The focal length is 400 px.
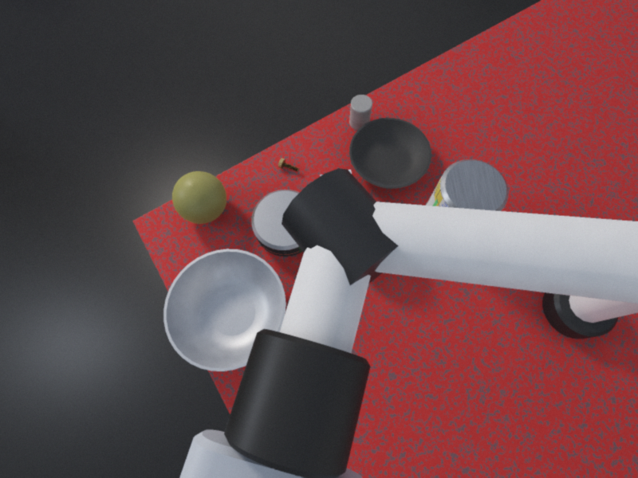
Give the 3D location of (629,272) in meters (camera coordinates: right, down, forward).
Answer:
(0.151, 0.016, 0.192)

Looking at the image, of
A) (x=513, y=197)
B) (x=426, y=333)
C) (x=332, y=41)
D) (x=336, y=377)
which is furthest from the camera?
(x=332, y=41)

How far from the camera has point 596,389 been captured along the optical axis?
461 millimetres

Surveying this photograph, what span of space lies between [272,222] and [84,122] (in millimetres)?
1319

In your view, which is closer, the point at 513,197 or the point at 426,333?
the point at 426,333

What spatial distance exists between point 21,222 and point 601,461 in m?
1.62

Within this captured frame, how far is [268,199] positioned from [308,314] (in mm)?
319

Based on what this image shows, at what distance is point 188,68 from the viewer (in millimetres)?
1540

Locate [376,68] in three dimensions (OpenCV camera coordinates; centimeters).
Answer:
(22.3, -65.8, 152.1)

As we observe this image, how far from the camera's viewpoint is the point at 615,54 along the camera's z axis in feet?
2.06

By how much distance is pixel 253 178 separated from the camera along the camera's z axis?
1.854ft

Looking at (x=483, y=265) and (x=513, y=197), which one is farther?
(x=513, y=197)

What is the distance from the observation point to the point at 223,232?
53.8cm

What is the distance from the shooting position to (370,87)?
1.49 metres

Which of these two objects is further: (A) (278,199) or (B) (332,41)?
(B) (332,41)

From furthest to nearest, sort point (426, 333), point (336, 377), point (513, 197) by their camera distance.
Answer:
point (513, 197), point (426, 333), point (336, 377)

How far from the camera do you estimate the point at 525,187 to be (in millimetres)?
552

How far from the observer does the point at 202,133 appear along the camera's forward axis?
1.44 metres

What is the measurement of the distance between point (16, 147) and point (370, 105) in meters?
1.47

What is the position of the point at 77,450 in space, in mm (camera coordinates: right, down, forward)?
(-665, 583, 1089)

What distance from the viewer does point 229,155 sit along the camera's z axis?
1.40 metres

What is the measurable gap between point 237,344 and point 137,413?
2.767ft

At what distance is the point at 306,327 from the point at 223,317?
30.8 cm
